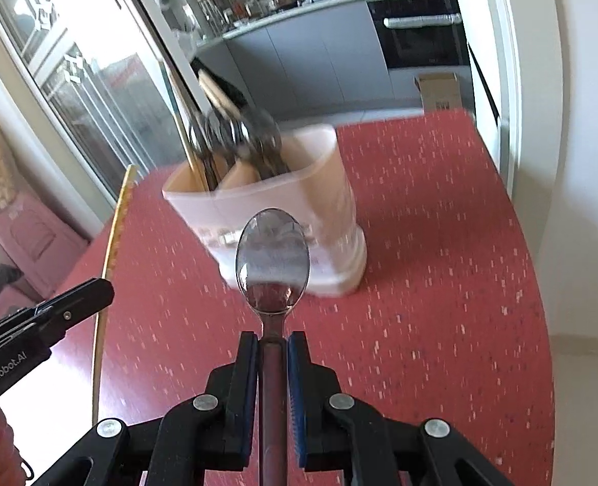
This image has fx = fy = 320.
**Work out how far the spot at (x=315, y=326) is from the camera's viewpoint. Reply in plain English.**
The camera sees the spot at (x=315, y=326) at a depth of 10.6 inches.

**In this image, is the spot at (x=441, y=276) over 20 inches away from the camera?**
no

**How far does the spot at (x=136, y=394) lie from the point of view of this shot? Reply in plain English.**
The camera's distance to the spot at (x=136, y=394) comes out to 10.5 inches.

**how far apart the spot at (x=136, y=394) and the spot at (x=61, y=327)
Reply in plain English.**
The estimated distance from the spot at (x=61, y=327) to the spot at (x=136, y=394) is 7.1 inches.

